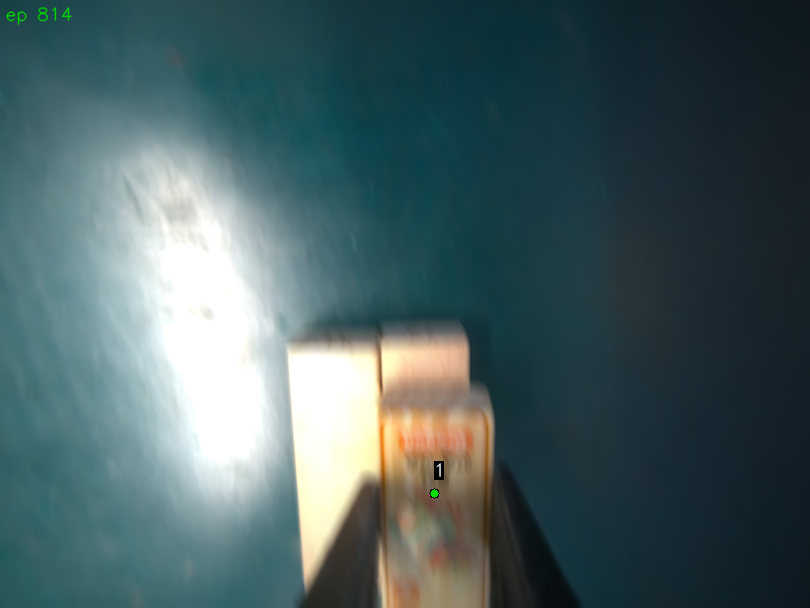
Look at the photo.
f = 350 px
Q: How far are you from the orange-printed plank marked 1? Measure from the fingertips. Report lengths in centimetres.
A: ~0.6 centimeters.
